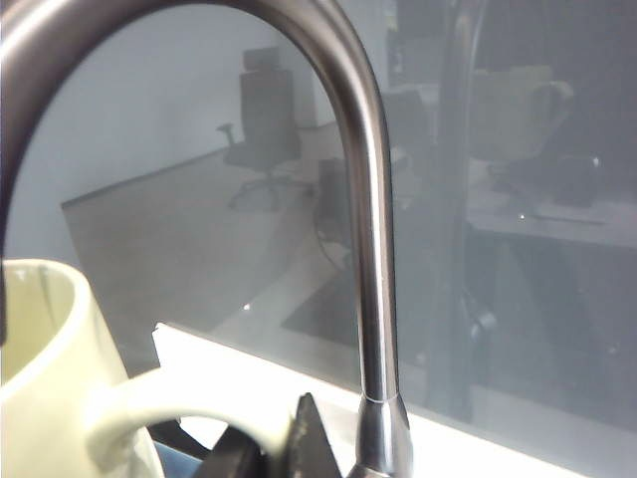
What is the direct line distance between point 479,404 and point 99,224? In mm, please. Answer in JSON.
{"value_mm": 438}

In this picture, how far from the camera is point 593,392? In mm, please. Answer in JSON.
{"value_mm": 294}

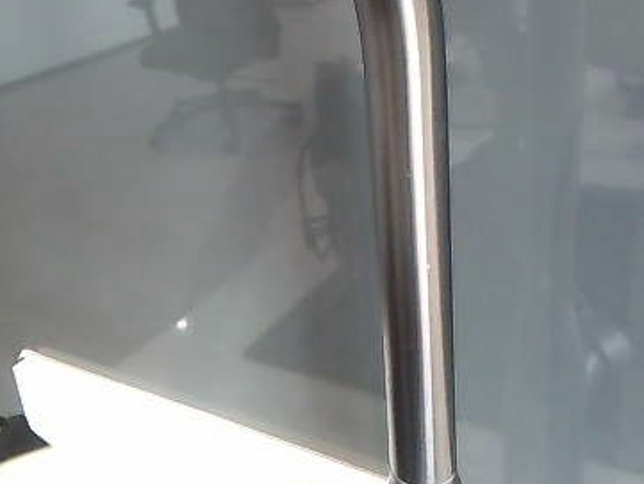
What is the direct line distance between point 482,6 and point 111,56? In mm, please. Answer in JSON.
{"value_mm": 189}

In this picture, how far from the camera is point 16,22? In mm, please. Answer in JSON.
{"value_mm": 413}

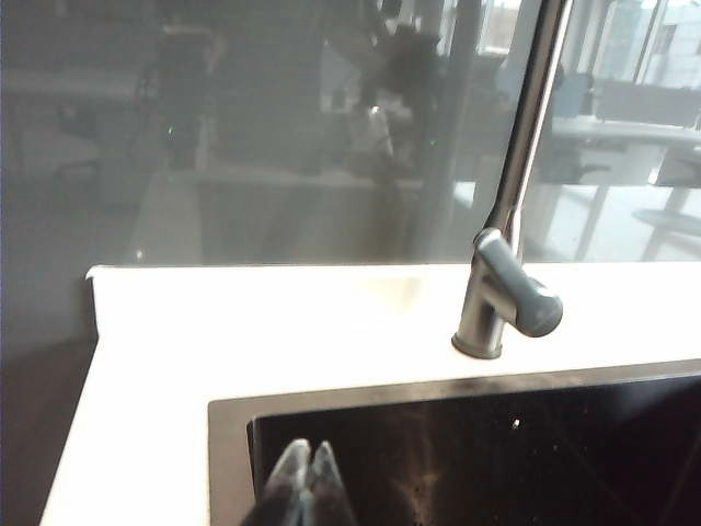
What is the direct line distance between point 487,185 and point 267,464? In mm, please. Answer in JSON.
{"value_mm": 330}

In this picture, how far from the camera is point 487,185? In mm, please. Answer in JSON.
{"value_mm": 502}

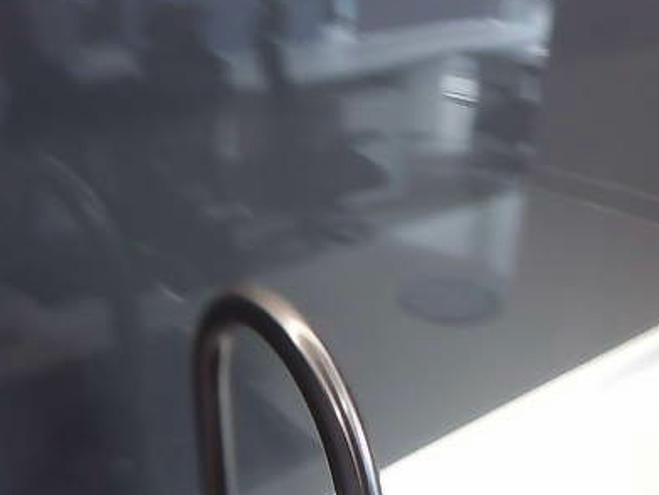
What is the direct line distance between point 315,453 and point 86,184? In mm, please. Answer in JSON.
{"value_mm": 368}

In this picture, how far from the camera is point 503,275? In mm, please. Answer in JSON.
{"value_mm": 843}

